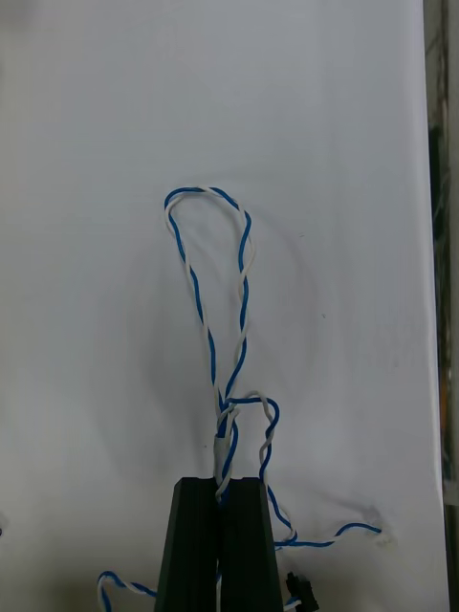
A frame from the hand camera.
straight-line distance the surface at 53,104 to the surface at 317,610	8 inches
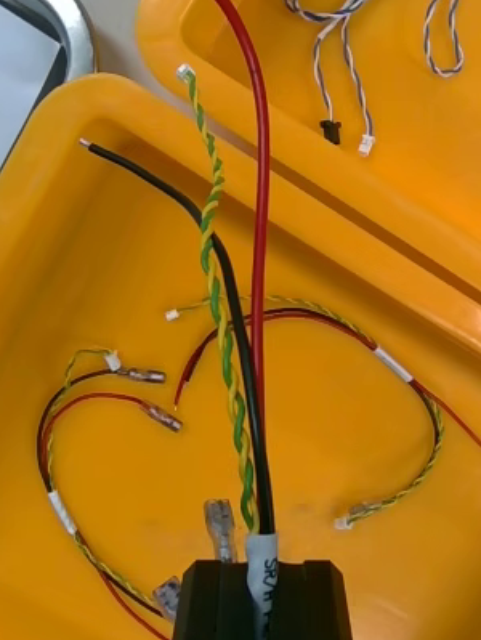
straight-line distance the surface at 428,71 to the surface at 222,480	8 inches
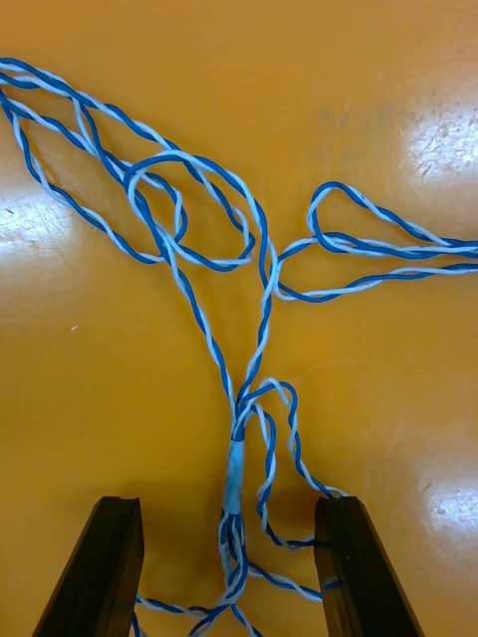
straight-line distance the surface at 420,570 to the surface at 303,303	3 inches
